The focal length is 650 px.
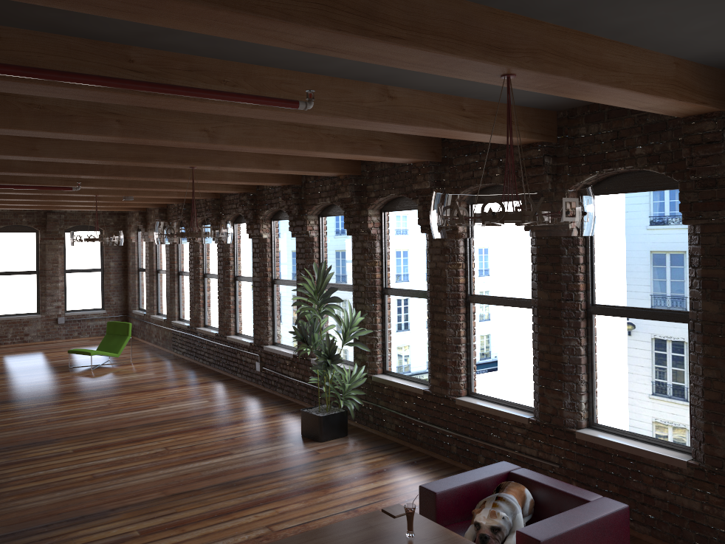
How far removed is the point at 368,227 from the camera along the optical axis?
788 cm

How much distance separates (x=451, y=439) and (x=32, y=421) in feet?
18.5

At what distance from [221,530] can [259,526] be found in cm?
30

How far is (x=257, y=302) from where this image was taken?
10534 mm

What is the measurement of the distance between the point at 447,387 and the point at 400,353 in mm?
1032

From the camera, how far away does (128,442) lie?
7.75 metres

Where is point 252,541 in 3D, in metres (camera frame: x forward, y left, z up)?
(5.16, 0.85, -2.08)

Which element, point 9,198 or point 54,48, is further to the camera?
point 9,198

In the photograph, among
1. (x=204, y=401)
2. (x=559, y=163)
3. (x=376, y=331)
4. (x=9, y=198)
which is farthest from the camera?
(x=9, y=198)

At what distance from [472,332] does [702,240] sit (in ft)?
8.71

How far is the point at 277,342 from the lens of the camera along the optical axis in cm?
1038

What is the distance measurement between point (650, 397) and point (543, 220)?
2986 millimetres

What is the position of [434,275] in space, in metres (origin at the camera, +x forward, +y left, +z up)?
(6.98, -0.77, -0.04)

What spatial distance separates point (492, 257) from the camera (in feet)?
21.4

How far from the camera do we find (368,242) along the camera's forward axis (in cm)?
799

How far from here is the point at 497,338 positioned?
256 inches

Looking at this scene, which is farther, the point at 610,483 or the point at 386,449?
the point at 386,449

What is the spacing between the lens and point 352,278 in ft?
27.3

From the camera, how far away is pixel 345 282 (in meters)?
8.75

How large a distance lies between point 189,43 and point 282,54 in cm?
53

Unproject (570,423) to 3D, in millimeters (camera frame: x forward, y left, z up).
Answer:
(5653, -1772, -1287)

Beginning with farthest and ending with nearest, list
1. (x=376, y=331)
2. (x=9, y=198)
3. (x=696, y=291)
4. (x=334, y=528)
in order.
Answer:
1. (x=9, y=198)
2. (x=376, y=331)
3. (x=696, y=291)
4. (x=334, y=528)

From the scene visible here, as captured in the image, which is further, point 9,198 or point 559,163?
point 9,198
